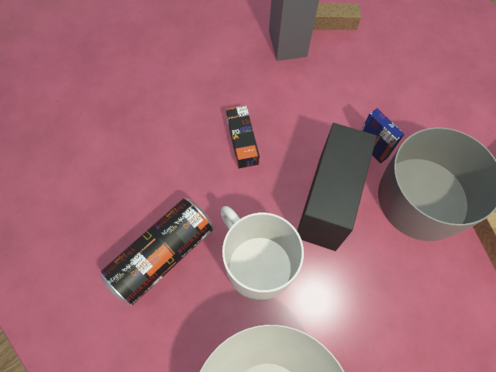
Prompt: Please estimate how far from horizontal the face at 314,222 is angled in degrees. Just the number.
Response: 90

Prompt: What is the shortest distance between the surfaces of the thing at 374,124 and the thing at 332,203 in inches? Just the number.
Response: 1.2

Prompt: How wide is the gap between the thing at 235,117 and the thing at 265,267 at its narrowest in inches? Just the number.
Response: 3.1

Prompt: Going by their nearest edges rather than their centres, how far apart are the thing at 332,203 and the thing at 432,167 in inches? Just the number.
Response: 1.1

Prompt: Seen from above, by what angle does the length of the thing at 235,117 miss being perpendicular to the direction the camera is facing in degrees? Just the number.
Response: 78

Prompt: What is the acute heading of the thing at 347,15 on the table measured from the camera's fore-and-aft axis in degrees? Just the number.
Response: 88

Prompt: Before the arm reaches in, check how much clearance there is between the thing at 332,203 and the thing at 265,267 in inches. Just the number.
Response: 0.7

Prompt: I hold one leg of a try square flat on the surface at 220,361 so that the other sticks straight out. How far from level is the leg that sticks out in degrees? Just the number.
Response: 23

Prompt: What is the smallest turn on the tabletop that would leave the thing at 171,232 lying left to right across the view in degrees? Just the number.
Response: 45

